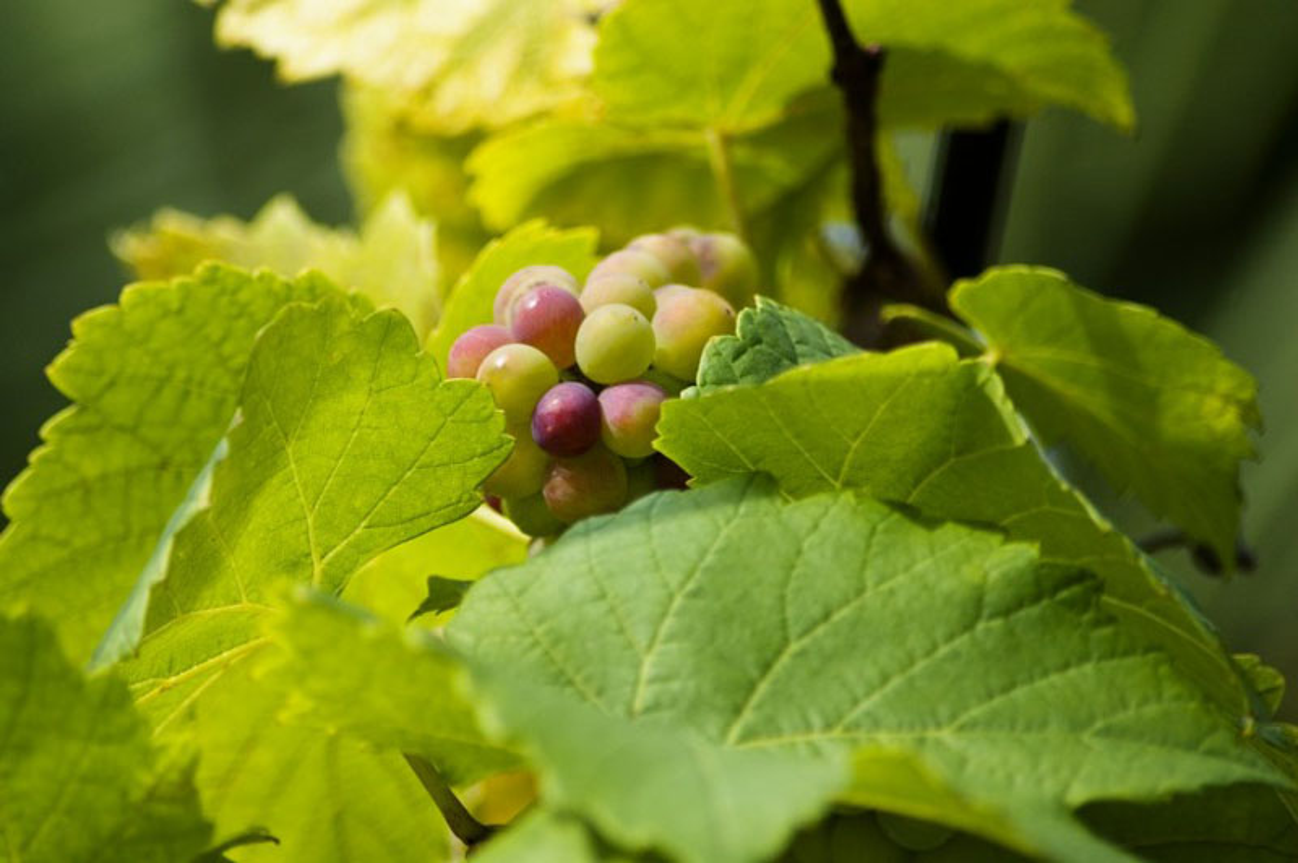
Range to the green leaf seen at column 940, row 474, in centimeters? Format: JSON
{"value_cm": 31}
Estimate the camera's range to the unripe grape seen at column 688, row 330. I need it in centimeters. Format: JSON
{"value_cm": 32}
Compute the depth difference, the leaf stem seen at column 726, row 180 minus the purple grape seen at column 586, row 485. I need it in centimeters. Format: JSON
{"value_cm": 12}
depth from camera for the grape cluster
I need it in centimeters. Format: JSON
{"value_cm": 32}
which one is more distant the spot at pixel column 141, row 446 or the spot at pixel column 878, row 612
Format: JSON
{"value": "spot at pixel column 141, row 446"}
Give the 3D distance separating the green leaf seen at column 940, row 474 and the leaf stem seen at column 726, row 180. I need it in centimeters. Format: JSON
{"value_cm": 14}
